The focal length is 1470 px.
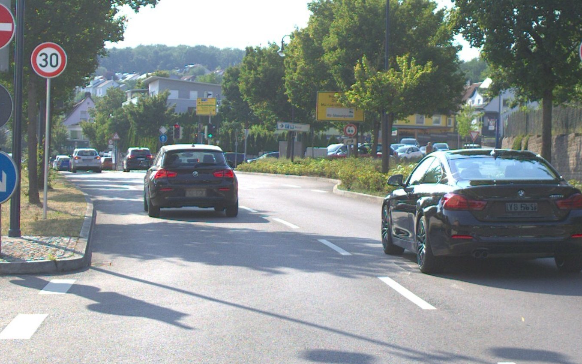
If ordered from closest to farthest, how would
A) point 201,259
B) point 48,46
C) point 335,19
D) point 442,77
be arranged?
point 201,259 < point 48,46 < point 442,77 < point 335,19

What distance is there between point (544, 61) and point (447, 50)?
25.1m

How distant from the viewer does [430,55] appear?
51.5m

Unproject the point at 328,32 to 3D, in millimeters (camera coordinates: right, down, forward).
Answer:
(1575, -6210, 61456)

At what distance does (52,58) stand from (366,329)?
14.4m

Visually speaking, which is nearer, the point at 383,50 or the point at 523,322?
the point at 523,322

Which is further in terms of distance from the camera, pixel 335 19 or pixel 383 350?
pixel 335 19

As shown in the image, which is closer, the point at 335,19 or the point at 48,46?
the point at 48,46

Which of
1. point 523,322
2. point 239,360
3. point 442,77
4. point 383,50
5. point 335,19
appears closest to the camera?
point 239,360

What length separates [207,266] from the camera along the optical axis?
1729cm

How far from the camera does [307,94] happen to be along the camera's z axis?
71280mm

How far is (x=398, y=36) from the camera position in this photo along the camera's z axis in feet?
168

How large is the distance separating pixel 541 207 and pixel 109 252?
623 centimetres

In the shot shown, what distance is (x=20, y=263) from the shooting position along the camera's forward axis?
15.9 metres

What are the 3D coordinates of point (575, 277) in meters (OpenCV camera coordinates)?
(3.11, 1.04, 16.12)

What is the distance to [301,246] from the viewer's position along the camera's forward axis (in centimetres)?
2044

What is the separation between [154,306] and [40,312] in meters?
1.09

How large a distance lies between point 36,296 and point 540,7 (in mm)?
13079

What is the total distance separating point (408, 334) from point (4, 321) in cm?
329

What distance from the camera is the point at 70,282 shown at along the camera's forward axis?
1525 centimetres

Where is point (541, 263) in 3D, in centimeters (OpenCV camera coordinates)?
(270, 87, 1585)

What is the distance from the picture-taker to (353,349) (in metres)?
10.7

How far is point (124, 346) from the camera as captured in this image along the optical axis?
10683 millimetres
